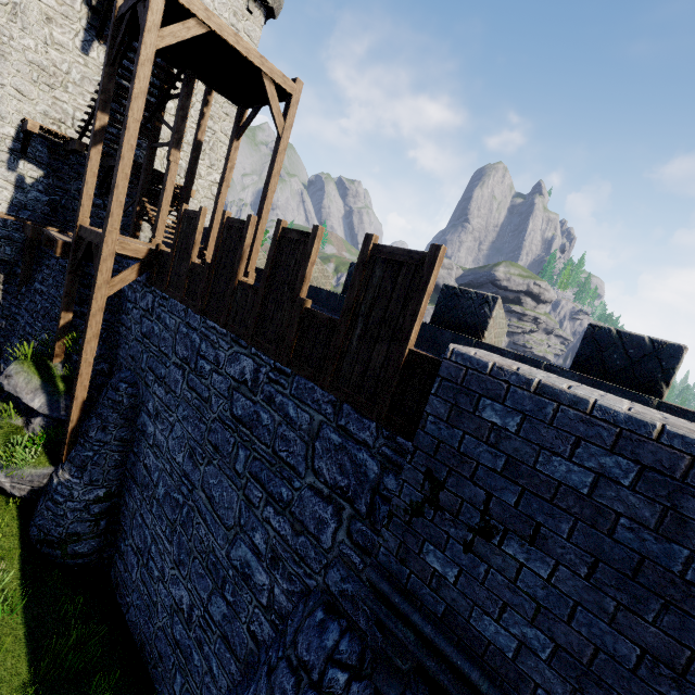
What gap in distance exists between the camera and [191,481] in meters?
7.21

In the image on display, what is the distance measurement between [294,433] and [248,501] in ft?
5.56

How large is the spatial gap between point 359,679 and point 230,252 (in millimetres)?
6813

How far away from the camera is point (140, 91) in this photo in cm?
786

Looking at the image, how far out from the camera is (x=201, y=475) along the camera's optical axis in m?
6.98

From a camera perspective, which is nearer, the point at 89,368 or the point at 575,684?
the point at 575,684

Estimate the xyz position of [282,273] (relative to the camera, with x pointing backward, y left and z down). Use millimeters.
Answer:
(-5754, 1070, -1232)

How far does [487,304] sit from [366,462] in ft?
15.2

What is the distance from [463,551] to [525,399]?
4.84 feet

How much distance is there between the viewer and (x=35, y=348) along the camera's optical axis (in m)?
11.5

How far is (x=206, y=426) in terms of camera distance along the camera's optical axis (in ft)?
23.0

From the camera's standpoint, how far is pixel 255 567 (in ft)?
18.6

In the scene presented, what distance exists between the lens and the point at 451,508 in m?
3.20

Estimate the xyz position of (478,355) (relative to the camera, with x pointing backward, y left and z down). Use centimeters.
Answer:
(-319, -120, 7)

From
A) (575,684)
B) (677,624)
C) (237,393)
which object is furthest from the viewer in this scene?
(237,393)

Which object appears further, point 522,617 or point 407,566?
point 407,566

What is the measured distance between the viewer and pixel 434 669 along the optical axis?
3230 mm

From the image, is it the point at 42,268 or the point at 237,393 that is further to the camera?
the point at 42,268

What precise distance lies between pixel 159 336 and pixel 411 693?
8.46 meters

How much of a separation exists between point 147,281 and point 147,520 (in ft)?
20.2

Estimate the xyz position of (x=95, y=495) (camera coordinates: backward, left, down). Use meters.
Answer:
(-9.09, 6.61, 3.88)

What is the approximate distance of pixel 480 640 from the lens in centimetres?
295

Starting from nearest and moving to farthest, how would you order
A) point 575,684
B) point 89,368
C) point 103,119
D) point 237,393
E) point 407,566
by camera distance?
point 575,684
point 407,566
point 237,393
point 89,368
point 103,119
